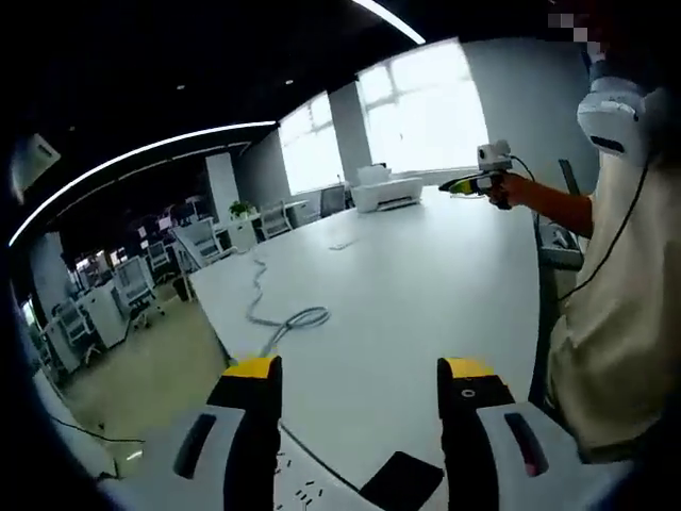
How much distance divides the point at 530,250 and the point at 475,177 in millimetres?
225

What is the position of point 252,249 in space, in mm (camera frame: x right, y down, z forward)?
(-502, -29, 1012)

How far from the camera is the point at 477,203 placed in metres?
1.009

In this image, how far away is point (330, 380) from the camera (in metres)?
0.235

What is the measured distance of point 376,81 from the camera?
250.1 cm

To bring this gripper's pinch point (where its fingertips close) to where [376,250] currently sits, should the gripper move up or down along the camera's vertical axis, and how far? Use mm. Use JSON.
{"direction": "up", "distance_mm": 65}

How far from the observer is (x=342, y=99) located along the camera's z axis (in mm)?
2927

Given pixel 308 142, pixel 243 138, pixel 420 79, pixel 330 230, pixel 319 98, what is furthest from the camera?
pixel 243 138

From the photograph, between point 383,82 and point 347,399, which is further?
point 383,82

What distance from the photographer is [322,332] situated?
13.06 inches

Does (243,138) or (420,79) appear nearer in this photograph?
(420,79)

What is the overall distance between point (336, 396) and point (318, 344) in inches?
4.03

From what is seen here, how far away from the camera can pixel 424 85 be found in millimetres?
2151

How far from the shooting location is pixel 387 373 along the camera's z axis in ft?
0.762

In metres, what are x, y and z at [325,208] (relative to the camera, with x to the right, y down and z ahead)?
(-0.442, -0.686, 3.175)

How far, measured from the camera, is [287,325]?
14.03 inches

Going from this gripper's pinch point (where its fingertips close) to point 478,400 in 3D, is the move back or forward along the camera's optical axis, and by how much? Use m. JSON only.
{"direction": "back", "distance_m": 0.063}

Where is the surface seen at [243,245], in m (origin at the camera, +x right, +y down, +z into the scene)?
(-1.605, -0.145, 2.909)

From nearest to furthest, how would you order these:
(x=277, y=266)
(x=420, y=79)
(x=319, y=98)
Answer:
(x=277, y=266) → (x=420, y=79) → (x=319, y=98)

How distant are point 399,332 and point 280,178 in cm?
499.7

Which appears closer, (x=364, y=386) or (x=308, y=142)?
(x=364, y=386)

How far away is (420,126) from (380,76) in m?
1.008

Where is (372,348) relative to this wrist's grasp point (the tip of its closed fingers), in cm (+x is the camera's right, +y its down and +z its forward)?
(2.5, 7.2, 15.2)

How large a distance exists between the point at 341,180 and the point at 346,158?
436 millimetres

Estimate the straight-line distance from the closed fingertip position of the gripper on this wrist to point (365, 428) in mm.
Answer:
123

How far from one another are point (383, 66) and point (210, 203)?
489.3 centimetres

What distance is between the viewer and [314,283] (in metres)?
0.513
